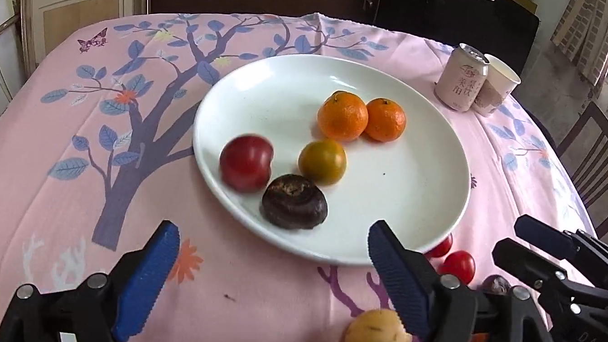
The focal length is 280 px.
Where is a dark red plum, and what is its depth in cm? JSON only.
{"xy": [246, 162], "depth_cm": 18.8}
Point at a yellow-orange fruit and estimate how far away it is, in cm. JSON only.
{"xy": [322, 161], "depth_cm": 20.6}
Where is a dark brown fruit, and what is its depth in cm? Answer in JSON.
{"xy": [293, 202], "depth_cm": 18.4}
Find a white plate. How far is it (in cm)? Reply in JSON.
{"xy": [403, 180], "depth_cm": 23.6}
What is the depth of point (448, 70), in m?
0.33
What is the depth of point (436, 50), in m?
0.49
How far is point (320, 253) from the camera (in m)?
0.15
